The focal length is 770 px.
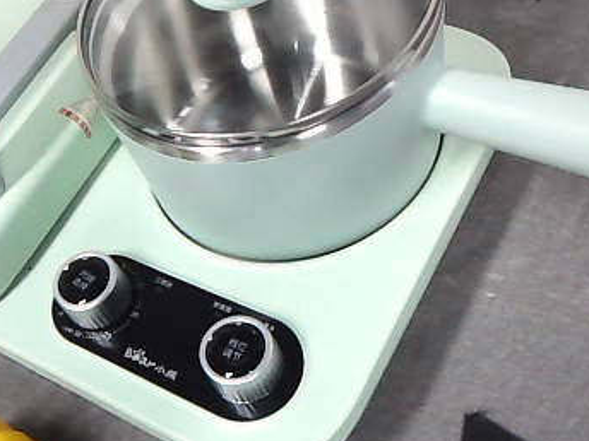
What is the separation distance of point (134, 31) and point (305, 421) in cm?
19.4

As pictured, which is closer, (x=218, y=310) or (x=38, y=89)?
(x=218, y=310)

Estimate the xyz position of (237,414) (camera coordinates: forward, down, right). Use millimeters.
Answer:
(324, 83, -24)

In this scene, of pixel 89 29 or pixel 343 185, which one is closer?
pixel 343 185

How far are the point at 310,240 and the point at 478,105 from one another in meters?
0.092

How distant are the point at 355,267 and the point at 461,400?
82mm

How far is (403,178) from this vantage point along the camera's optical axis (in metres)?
0.352

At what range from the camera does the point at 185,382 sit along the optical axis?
338 millimetres

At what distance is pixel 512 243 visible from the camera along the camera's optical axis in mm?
411

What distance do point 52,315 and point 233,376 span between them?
109 mm

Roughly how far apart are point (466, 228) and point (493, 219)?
0.048 feet

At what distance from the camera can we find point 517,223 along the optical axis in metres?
0.417

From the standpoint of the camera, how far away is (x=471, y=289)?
40.1 centimetres

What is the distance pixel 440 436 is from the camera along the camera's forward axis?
0.363m

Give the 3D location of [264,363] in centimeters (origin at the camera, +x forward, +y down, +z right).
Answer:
(32.0, 6.0, -1.2)

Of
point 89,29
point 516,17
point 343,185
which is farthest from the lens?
point 516,17

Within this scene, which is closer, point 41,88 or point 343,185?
point 343,185

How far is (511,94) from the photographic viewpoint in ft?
1.028

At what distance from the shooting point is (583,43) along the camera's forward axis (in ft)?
1.552

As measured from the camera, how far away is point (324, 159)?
0.310 meters

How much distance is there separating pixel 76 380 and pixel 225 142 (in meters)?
0.140

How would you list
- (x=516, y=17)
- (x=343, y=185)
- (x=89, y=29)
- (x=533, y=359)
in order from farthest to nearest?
(x=516, y=17)
(x=533, y=359)
(x=89, y=29)
(x=343, y=185)

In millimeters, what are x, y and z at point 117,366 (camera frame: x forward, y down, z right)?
(349, 68, -82)
